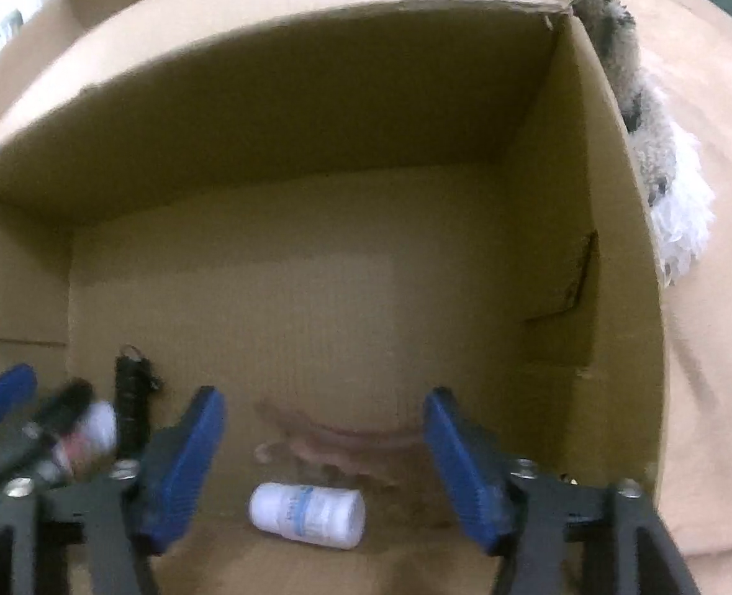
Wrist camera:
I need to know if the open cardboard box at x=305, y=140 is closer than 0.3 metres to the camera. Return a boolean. true
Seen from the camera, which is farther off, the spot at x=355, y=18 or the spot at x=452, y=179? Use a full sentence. Comparing how far the spot at x=355, y=18 and the spot at x=452, y=179 are from the camera, the farther is the spot at x=452, y=179.
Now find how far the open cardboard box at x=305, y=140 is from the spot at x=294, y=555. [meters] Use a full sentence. Measured in 3D, the distance from the spot at x=294, y=555 to the open cardboard box at x=305, y=140 is 0.175 metres.
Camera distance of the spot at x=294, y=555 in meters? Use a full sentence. Looking through the camera, the spot at x=294, y=555 is about 0.134 metres away.
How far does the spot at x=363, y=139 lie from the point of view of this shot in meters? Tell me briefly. The spot at x=363, y=139 is at a depth of 0.149 metres.
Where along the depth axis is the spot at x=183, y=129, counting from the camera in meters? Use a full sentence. The z-distance from the camera to the spot at x=183, y=129 is 0.123 metres.
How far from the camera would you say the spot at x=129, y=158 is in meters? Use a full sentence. The distance between the lens and the spot at x=129, y=158 is 0.135 metres.
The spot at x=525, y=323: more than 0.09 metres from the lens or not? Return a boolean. true
